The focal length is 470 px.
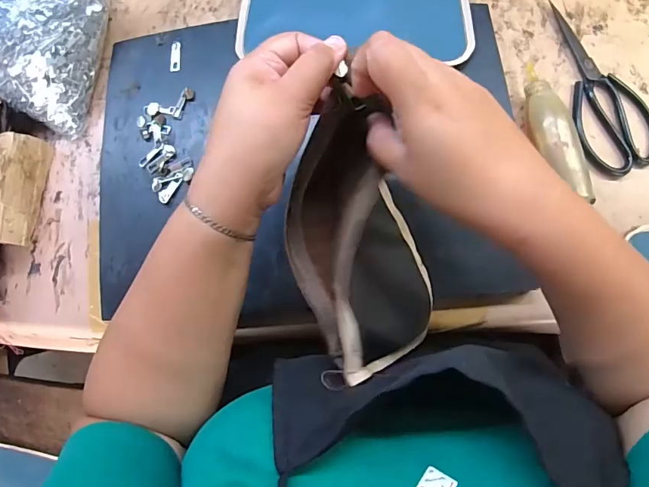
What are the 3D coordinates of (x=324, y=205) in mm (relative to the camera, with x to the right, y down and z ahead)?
(0, -26, 322)

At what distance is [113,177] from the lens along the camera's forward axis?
0.42m

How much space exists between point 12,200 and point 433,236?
419 millimetres

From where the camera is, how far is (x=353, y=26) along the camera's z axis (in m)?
0.42

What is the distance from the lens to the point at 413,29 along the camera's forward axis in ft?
1.35

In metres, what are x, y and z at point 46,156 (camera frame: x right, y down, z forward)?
(-0.308, -0.093, 0.440)

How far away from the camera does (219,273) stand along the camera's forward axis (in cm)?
28.0

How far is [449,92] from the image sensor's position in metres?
0.24

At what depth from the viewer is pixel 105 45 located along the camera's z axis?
1.498ft

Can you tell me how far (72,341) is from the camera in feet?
1.45

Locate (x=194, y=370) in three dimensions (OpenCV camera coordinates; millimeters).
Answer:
(-86, 83, 289)

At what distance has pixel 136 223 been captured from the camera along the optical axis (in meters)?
0.41

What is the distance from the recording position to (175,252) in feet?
0.90
